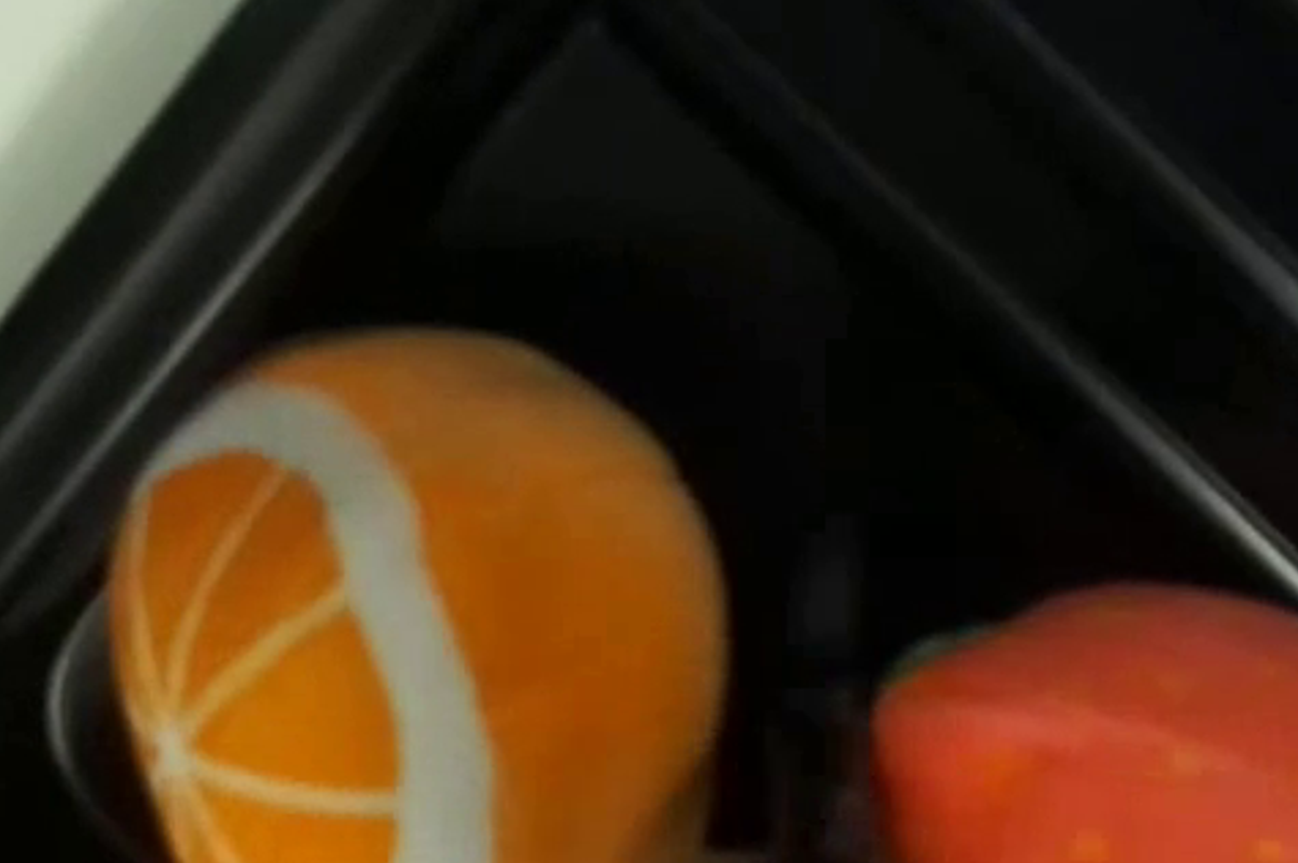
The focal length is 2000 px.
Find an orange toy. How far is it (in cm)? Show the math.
Position in the image: (411, 558)
Edges: (119, 685), (722, 620)
Apparent size = sqrt((722 - 119)^2 + (685 - 620)^2) = 606 px
True size: about 4.6 cm
Distance = focal length * true size / apparent size = 2000 * 4.6 / 606 = 15.2 cm
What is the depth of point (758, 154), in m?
0.170
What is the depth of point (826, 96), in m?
0.167
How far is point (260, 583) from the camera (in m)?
0.144
